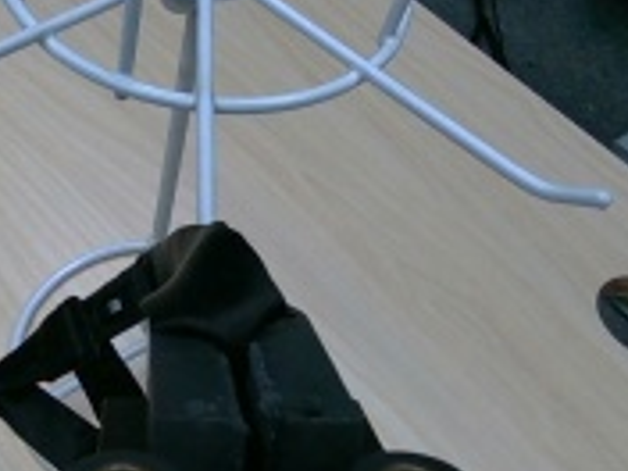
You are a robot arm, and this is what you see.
> For my depth test, please say which of the spot at pixel (x=537, y=76) and the spot at pixel (x=183, y=187) is the farther object.
The spot at pixel (x=537, y=76).
> Is distance camera to the black strap at (x=208, y=276) smaller than 18 centimetres?
yes
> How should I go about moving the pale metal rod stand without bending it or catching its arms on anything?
Grip it by a central upright rod and lift gently, keeping the protruding arms clear of nearby things.
> Please tell me the depth of the spot at pixel (x=597, y=240) as seen from the camera.
Close to 45.6 centimetres.
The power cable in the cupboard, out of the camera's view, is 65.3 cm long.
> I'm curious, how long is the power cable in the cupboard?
The power cable in the cupboard is 65.3 cm long.
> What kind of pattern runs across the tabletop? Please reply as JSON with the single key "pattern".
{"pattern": "wood grain"}
> What is the true 3D distance from the black strap at (x=208, y=276) to the spot at pixel (x=561, y=269)?
It comes to 36.0 centimetres.
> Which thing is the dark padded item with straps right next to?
It is right next to the pale metal stand made of curved and straight rods.
